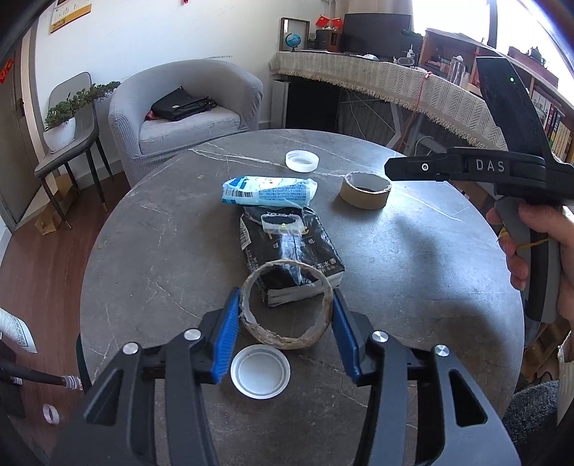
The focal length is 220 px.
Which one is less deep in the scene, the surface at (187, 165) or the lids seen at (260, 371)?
The lids seen at (260, 371)
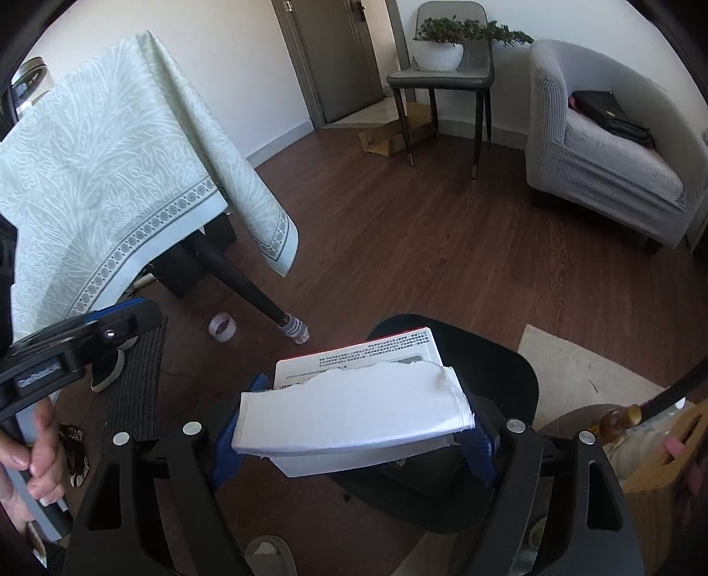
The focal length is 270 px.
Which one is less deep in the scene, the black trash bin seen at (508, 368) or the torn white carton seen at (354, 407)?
The torn white carton
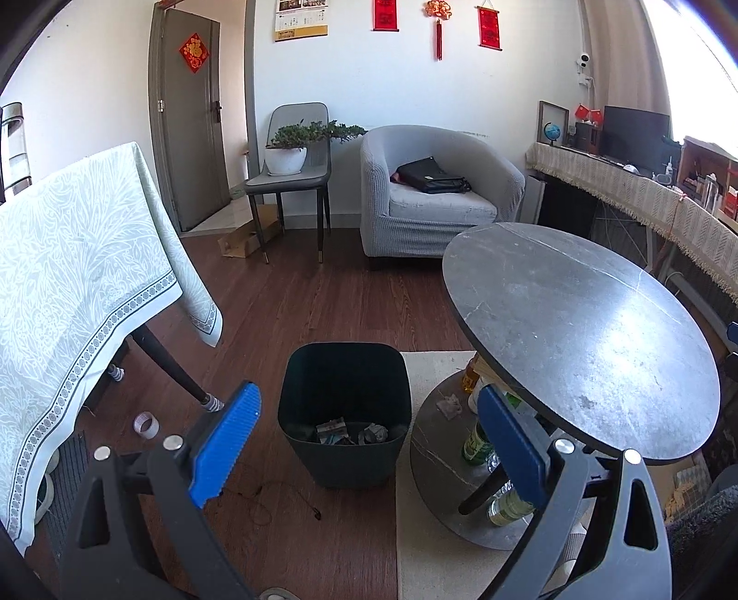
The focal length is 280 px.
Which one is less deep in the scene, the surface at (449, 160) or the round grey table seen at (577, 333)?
The round grey table seen at (577, 333)
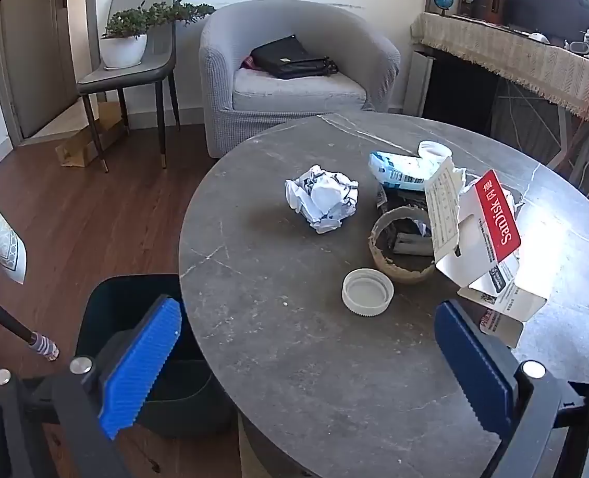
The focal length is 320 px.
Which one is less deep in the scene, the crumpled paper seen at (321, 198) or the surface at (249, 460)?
The crumpled paper seen at (321, 198)
